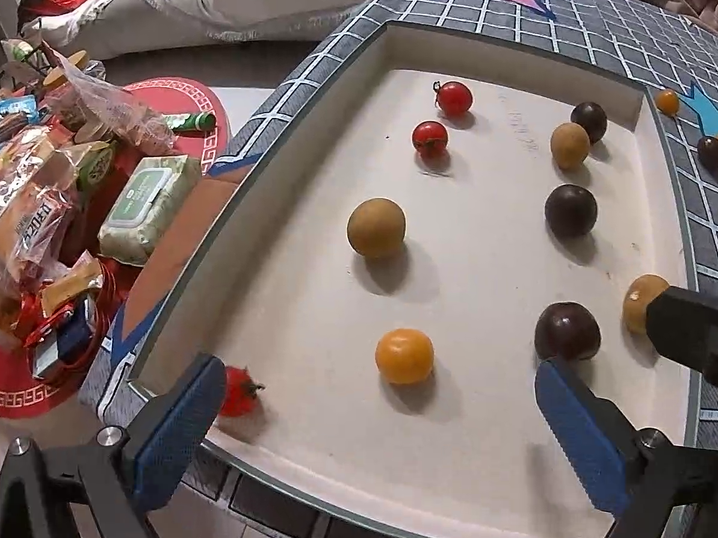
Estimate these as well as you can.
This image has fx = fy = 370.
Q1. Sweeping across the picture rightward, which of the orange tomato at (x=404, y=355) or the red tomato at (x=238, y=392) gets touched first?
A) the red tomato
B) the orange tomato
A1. A

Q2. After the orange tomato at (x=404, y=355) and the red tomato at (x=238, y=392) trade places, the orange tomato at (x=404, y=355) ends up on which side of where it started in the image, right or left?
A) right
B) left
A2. B

